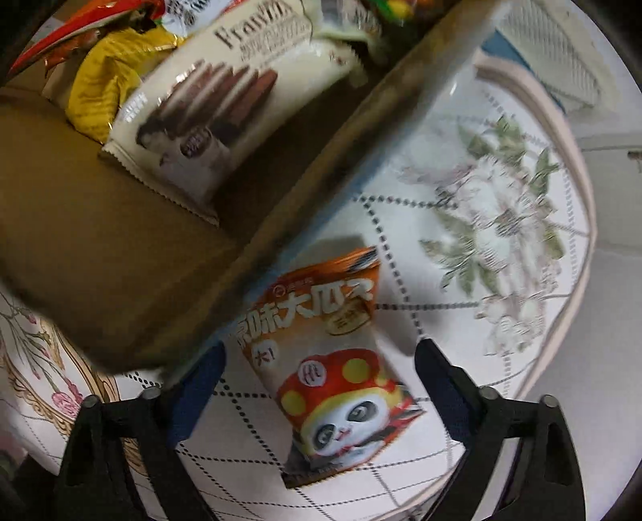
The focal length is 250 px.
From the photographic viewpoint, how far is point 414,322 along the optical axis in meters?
0.127

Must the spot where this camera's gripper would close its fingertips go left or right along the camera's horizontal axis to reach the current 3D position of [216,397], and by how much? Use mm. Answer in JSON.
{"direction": "left", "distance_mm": 61}

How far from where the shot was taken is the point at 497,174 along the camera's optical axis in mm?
118

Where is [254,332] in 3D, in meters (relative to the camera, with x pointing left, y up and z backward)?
(0.029, -0.028, -0.108)

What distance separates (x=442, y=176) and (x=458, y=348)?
10.2 cm

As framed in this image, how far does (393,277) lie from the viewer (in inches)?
4.96

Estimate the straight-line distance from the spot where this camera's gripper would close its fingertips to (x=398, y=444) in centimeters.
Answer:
10.2

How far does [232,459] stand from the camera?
126mm

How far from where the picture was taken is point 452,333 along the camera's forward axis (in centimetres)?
12.9

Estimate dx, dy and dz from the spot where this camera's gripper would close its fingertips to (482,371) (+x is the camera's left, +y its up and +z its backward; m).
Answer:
(-0.116, -0.036, -0.010)

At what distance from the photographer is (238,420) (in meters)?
0.125

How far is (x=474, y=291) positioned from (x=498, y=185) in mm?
70

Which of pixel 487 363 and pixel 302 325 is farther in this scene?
pixel 487 363

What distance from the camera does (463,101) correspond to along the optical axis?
106mm

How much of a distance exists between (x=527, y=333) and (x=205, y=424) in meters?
0.252

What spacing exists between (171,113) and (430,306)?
0.546ft

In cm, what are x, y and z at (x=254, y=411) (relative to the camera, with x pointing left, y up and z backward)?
(3.8, -8.2, -12.4)

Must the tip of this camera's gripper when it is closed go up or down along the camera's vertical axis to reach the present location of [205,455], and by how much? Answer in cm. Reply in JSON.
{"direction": "down", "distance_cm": 9.4}

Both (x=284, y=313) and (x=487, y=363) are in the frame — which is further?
(x=487, y=363)

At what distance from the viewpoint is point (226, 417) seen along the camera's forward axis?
0.407ft

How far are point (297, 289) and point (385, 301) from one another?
1.94 inches

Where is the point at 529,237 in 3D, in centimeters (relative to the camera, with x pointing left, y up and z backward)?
(-14.8, 2.4, -12.7)

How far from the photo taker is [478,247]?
126mm

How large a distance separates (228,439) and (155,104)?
19.3 centimetres
